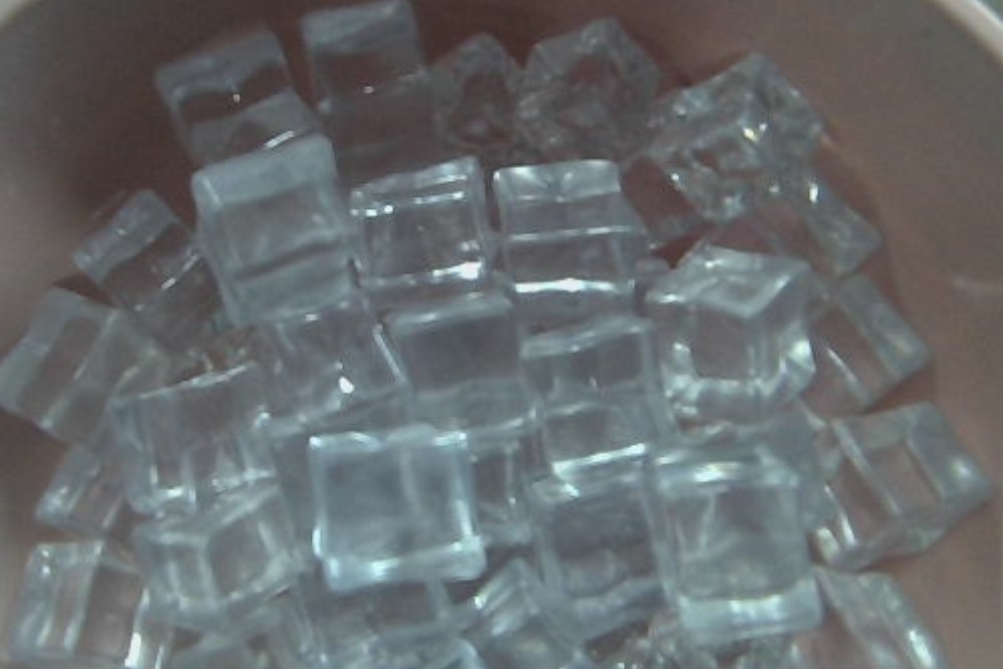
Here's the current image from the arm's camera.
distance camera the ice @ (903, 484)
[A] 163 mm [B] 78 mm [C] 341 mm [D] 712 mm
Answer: A
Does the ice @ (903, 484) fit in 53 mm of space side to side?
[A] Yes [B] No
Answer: A
